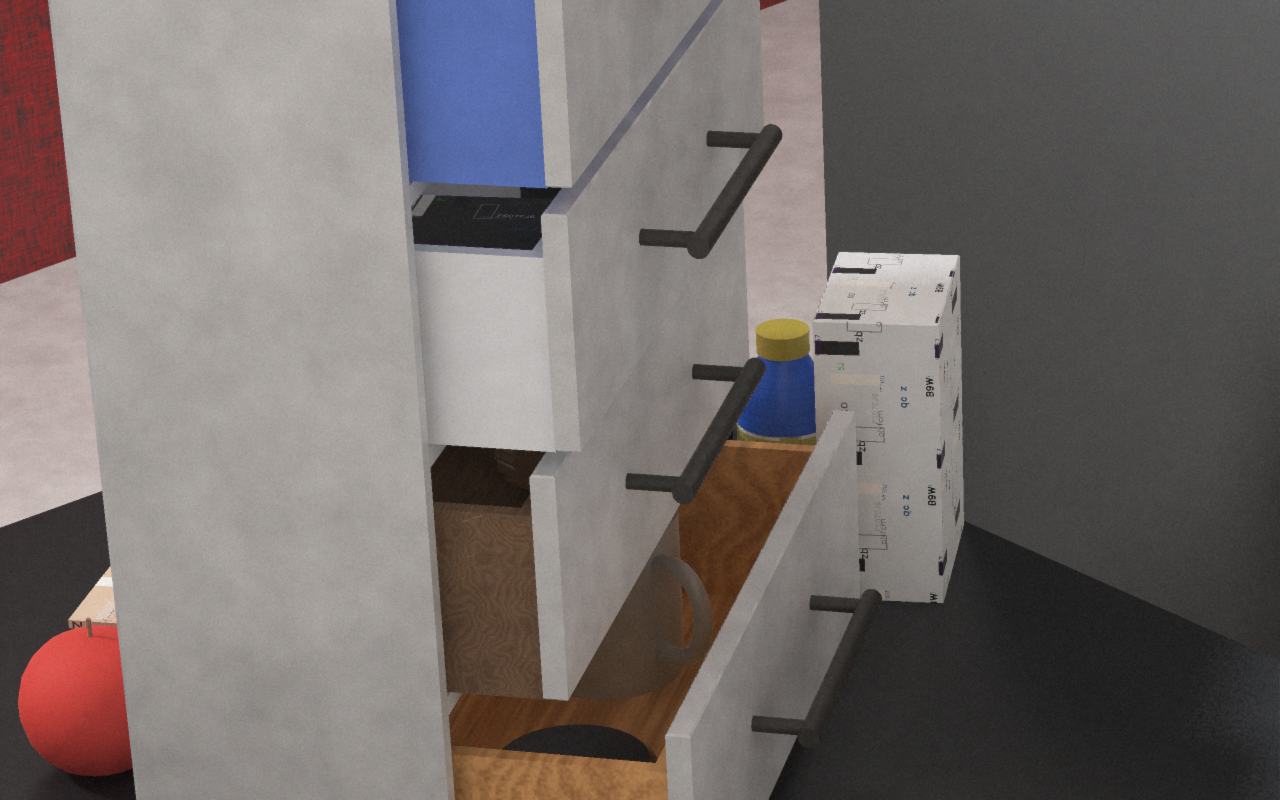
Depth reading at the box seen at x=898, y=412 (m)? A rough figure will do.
2.2 metres.

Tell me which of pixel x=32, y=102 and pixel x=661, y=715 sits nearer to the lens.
Pixel x=661, y=715.

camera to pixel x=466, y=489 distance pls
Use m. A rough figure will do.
2.1 metres.

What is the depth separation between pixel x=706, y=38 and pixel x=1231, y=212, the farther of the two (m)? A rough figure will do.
0.5 metres.

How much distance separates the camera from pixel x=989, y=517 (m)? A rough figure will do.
2.7 metres.

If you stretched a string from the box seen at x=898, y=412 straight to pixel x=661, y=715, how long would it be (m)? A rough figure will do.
0.2 metres.

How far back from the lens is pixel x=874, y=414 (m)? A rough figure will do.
2.2 metres.

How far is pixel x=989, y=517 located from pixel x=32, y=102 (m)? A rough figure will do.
2.4 metres.

